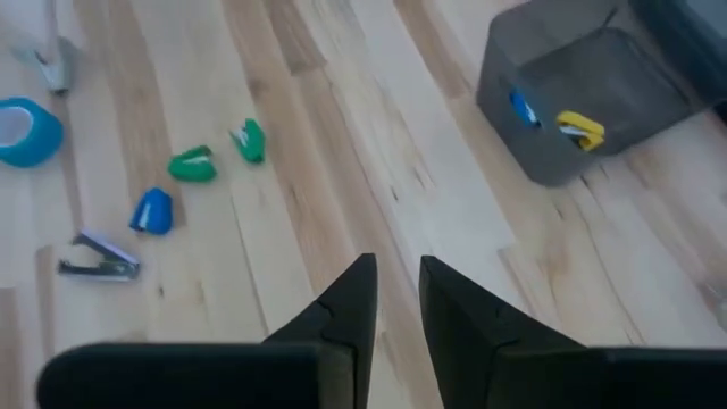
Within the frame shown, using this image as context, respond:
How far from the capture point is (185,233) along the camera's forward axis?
1.067 ft

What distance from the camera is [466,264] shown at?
0.308 meters

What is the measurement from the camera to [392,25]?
0.389m

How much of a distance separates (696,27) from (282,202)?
15.56 inches

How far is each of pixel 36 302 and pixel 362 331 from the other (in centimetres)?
37.4

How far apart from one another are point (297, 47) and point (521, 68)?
0.753 ft

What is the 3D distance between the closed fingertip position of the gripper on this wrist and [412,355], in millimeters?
204

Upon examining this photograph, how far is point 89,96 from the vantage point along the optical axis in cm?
37.5

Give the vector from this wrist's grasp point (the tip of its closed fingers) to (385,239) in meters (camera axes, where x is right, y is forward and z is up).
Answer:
(0.007, 0.208, -0.009)

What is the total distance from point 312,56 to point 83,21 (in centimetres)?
26.5

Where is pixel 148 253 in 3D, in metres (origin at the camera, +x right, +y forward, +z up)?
(-0.189, 0.321, -0.041)

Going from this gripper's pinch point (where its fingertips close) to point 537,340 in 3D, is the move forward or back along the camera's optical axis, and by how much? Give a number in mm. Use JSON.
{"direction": "back", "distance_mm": 49}

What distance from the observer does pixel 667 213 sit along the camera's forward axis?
0.315 m

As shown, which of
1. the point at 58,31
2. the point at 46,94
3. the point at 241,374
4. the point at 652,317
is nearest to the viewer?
the point at 241,374

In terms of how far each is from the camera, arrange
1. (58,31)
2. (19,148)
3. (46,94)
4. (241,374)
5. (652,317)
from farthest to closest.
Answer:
(58,31) > (46,94) > (19,148) > (652,317) > (241,374)

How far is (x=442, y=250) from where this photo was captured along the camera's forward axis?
31.2 centimetres

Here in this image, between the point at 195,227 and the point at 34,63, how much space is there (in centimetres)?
27.0

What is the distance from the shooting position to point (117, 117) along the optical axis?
0.366 m

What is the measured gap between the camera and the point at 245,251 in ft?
1.044

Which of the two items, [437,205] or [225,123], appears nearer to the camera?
[437,205]

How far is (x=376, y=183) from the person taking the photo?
33.4 cm

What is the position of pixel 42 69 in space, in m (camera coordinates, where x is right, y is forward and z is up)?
(-0.326, 0.371, 0.139)

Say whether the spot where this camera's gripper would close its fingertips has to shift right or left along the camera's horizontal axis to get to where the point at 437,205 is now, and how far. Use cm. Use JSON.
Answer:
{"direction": "right", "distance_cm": 5.4}

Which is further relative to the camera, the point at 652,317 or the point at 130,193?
the point at 130,193

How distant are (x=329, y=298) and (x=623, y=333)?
1.007 feet

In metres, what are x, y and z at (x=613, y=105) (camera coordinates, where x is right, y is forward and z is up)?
(0.237, 0.348, 0.097)

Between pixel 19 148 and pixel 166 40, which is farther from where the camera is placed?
pixel 166 40
